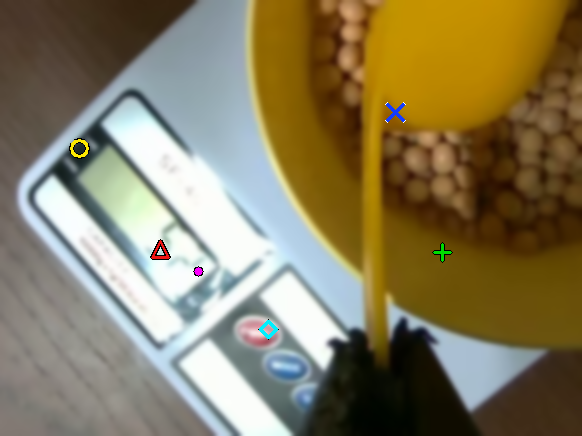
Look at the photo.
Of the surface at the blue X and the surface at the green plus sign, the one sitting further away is the surface at the green plus sign.
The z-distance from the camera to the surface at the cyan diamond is 0.184 m.
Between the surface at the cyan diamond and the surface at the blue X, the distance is 0.099 m.
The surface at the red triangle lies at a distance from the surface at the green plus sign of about 0.095 m.
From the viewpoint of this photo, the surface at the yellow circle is 0.188 m away.
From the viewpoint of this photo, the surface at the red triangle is 0.188 m away.
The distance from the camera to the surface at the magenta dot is 0.187 m.
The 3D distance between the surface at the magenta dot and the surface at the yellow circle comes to 0.055 m.
